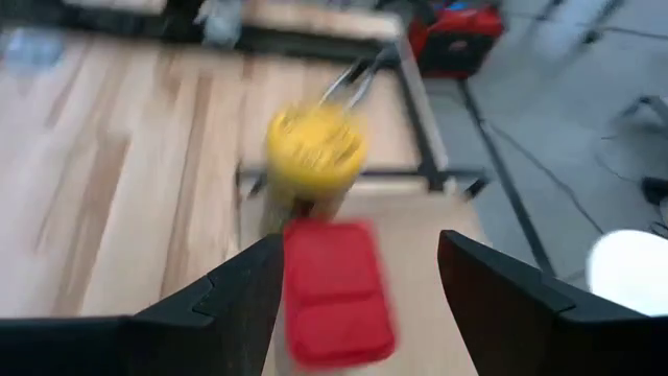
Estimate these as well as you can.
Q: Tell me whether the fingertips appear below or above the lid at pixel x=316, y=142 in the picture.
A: Below
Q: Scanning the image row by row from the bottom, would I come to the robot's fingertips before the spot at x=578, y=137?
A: Yes
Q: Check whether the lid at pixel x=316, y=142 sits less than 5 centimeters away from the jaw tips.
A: No
